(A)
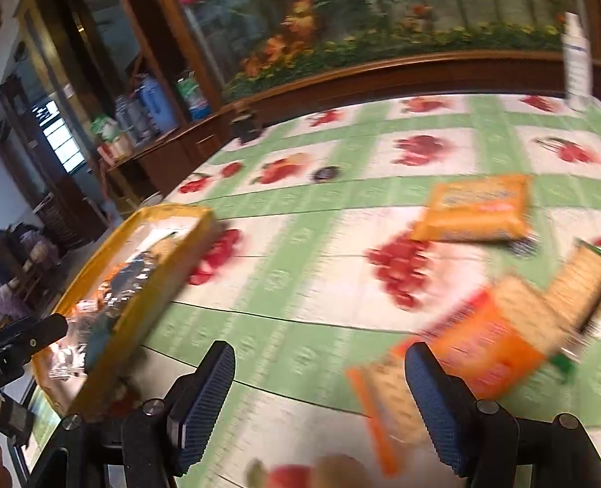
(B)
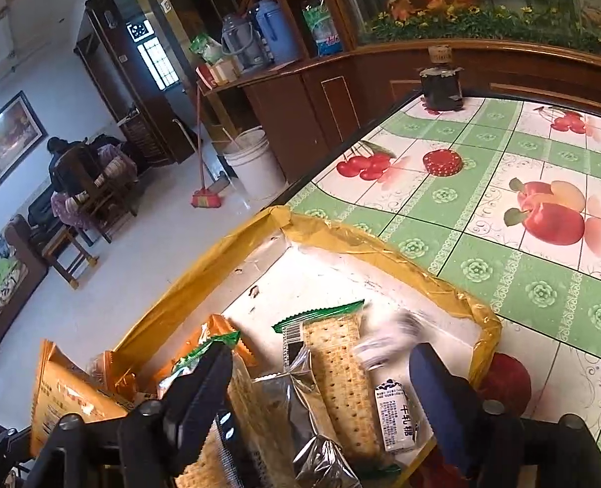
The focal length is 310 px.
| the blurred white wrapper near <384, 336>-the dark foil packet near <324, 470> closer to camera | The dark foil packet. |
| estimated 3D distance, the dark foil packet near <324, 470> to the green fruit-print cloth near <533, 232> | 212mm. |
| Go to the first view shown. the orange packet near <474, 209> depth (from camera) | 201mm. |
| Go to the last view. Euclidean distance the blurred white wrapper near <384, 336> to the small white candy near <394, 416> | 51mm. |
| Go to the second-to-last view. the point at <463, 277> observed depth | 196mm. |
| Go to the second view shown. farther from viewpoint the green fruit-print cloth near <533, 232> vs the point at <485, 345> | The green fruit-print cloth near <533, 232>. |
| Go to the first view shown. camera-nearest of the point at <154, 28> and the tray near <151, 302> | The tray near <151, 302>. |
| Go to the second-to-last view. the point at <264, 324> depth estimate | 235mm. |
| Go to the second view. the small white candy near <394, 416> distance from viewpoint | 121mm. |
